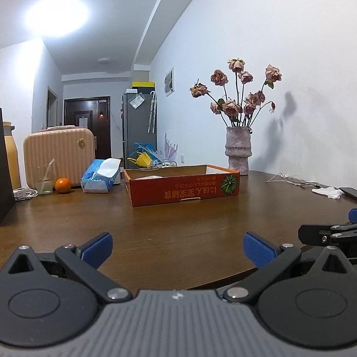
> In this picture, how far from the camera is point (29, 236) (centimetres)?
31.7 centimetres
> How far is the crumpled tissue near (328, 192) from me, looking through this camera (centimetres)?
56.9 centimetres
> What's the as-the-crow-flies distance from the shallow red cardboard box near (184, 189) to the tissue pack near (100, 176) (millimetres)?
287 millimetres
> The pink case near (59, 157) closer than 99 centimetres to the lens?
Yep
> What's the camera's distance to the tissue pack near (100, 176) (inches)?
25.2 inches
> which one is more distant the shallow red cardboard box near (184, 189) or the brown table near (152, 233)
The shallow red cardboard box
